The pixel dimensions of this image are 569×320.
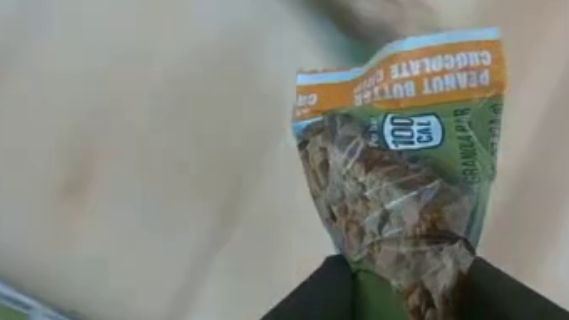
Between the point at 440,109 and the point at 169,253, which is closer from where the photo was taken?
the point at 440,109

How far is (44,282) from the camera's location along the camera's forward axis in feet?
0.54

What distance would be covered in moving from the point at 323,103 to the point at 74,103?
91mm

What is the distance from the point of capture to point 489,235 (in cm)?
20.1

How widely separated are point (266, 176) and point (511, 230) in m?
0.10

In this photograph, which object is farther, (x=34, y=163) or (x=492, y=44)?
(x=34, y=163)

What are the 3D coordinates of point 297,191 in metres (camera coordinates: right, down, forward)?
(0.005, 0.011, 0.179)

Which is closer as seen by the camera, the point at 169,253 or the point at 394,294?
the point at 394,294

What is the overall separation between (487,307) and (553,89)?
0.478 ft

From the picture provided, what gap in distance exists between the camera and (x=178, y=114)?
167 millimetres

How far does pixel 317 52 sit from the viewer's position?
0.17 m

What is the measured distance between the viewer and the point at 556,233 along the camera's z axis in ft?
0.68

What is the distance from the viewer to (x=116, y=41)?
0.16 metres

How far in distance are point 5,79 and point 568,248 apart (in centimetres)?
20.7

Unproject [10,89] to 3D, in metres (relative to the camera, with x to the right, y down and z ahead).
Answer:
(-0.072, -0.018, 0.155)

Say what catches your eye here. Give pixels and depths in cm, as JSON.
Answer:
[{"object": "orange-and-green bar", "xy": [399, 154], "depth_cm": 9.0}]

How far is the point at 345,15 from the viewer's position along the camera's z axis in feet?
0.51

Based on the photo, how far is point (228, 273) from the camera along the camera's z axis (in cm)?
17.8
